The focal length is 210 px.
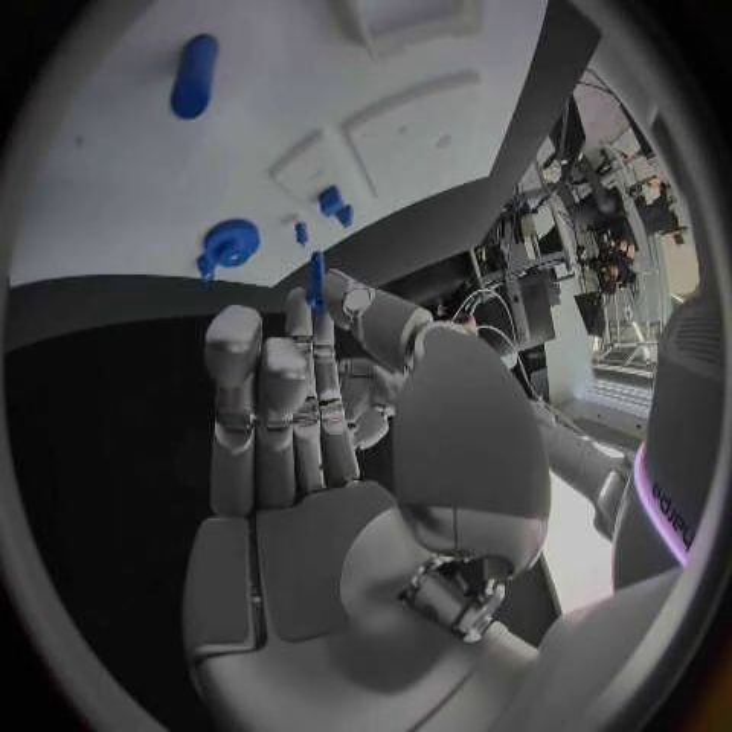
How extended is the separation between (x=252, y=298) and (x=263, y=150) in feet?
1.012

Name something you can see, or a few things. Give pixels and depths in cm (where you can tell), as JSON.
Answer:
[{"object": "small blue peg", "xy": [316, 281]}, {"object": "disc", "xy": [231, 246], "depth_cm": 16.8}]

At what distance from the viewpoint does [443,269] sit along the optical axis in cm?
130.2

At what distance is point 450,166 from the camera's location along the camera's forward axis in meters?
0.184

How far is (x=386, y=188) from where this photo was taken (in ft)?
0.666

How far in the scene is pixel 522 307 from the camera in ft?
3.145

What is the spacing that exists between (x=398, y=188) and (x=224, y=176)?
0.613 feet

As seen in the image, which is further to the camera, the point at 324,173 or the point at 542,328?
the point at 542,328

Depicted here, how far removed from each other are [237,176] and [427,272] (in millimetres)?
1427

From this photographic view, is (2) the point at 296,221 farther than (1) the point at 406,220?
No

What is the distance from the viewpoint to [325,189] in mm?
174

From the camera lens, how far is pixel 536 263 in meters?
0.903

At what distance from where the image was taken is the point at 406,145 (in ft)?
0.466

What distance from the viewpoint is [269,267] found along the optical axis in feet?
0.932

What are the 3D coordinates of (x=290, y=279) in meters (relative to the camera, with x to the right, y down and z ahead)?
(-0.138, -0.134, 0.376)

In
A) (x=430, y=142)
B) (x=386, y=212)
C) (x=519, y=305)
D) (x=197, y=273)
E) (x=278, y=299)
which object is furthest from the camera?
(x=519, y=305)

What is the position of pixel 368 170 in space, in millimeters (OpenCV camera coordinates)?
(8, -151, 164)

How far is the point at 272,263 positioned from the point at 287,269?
0.042 meters
